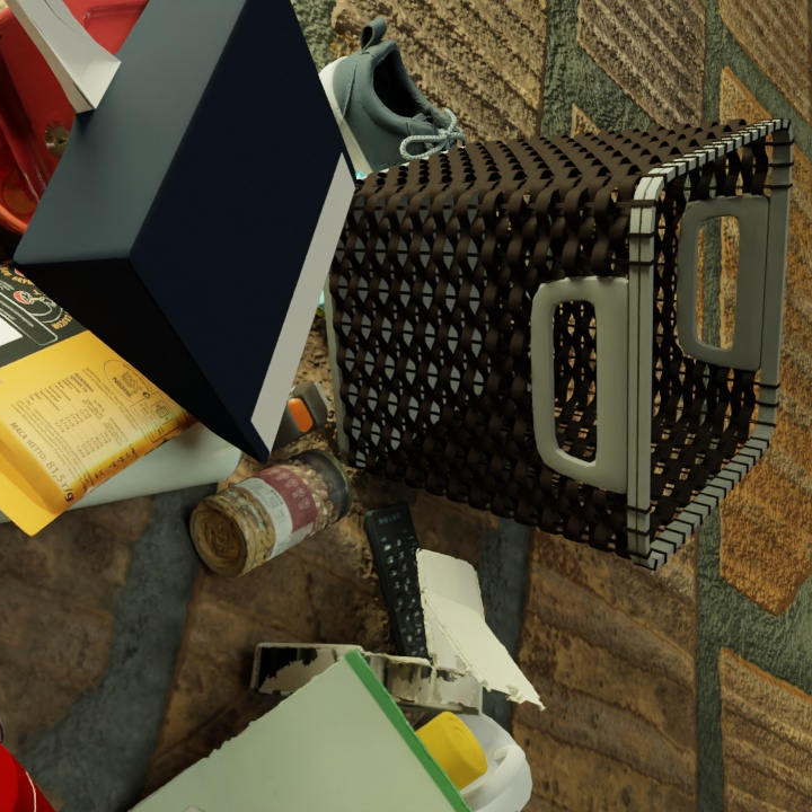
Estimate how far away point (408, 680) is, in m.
0.617
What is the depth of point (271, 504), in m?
0.671
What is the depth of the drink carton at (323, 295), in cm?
82.6
